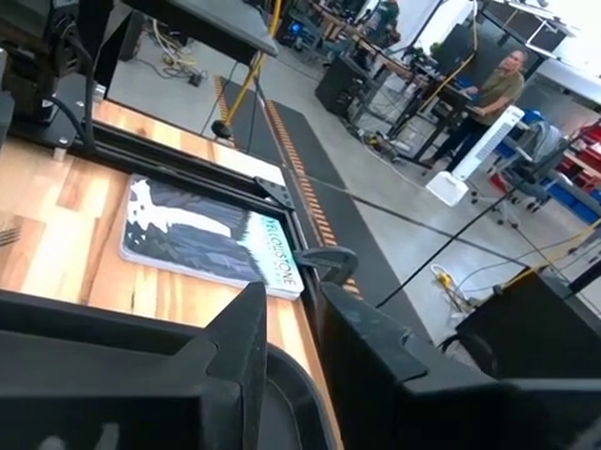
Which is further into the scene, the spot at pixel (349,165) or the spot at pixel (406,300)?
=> the spot at pixel (349,165)
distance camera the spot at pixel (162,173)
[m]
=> 0.52 m
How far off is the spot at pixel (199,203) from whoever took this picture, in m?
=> 0.53 m
